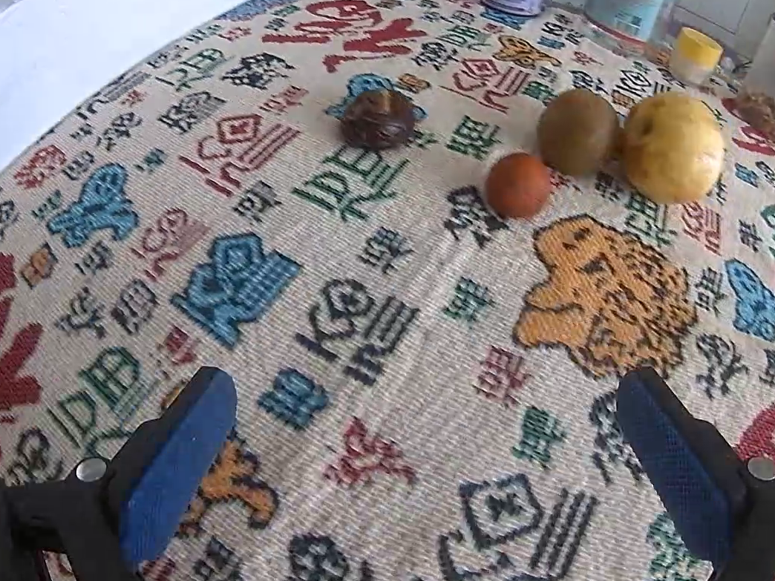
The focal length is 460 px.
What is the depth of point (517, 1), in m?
0.388
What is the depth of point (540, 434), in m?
0.154
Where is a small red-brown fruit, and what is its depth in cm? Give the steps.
Location: (519, 186)
Edges: (493, 211), (542, 162)
Apparent size = sqrt((542 - 493)^2 + (211 - 162)^2) = 69 px
Actual size: about 3.3 cm
Distance from the camera = focal length * actual size / apparent size = 460 * 3.3 / 69 = 22.0 cm
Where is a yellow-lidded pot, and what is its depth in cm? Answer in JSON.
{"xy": [697, 54], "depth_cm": 34.4}
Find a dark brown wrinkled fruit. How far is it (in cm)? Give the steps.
Location: (376, 123)
Edges: (341, 126), (420, 113)
Apparent size = sqrt((420 - 341)^2 + (126 - 113)^2) = 80 px
Actual size: about 4.3 cm
Distance from the camera = focal length * actual size / apparent size = 460 * 4.3 / 80 = 24.7 cm
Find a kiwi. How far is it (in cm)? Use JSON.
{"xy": [577, 130], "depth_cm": 22.7}
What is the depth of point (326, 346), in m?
0.169
